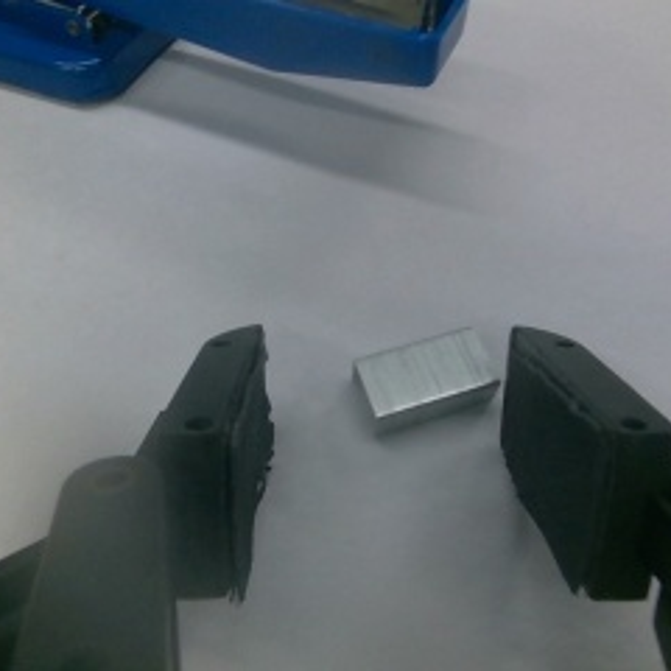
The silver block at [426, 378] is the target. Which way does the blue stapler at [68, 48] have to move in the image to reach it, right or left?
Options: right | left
right
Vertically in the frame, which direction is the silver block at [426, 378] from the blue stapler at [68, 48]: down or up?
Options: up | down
down
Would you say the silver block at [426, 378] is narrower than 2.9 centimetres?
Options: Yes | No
Yes
